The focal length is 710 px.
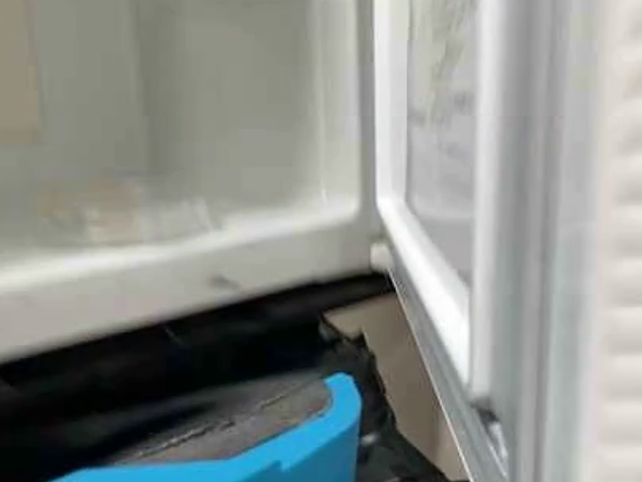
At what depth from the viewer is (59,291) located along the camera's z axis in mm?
309

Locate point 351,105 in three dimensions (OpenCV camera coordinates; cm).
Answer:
(1.7, -7.2, 39.2)

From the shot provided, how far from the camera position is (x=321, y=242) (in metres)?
0.385

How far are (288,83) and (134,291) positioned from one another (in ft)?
0.546

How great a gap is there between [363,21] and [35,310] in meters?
0.211

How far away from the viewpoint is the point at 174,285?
33.9cm

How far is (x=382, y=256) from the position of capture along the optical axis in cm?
39.2

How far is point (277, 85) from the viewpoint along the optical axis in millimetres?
431

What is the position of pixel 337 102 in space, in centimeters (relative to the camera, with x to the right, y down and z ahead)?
(0.9, -7.6, 40.2)

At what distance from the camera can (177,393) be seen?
36.0 centimetres

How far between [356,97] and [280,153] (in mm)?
68

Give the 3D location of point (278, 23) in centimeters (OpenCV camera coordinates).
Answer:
(-2.4, -12.4, 42.3)

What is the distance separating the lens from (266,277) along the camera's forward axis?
1.206ft

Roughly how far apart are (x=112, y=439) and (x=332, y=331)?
131 mm

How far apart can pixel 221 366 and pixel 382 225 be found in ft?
0.364

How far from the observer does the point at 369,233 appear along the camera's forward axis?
1.307 feet

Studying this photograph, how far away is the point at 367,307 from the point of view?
402 millimetres
